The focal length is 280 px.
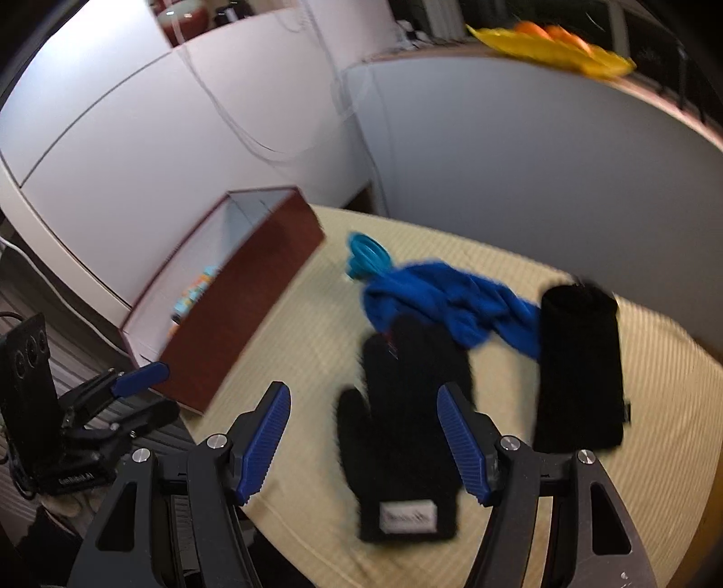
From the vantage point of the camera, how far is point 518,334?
0.23 metres

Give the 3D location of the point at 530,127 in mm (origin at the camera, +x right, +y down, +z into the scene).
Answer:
(290, -321, 337)

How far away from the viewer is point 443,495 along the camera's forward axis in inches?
6.78

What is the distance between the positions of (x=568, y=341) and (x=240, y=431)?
0.24 m

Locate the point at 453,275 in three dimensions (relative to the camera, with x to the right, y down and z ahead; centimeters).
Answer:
(8.5, -3.5, 25.2)

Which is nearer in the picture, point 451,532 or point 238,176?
point 451,532

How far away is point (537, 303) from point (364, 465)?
0.23 meters

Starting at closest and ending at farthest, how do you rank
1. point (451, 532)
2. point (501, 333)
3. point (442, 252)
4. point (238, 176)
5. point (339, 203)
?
point (451, 532) → point (501, 333) → point (442, 252) → point (238, 176) → point (339, 203)

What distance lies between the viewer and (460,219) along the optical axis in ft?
2.07

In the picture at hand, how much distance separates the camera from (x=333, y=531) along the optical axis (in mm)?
190

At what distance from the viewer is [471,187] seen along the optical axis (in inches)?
20.91

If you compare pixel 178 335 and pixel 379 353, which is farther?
pixel 178 335

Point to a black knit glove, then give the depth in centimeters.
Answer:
[401,434], 20.7 centimeters

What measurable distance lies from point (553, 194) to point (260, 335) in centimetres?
56.7

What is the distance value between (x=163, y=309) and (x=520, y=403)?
19.83 inches

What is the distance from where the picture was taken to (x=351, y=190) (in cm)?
65.7

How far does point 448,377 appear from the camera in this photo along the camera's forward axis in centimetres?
21.7

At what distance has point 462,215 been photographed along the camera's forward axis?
0.62m
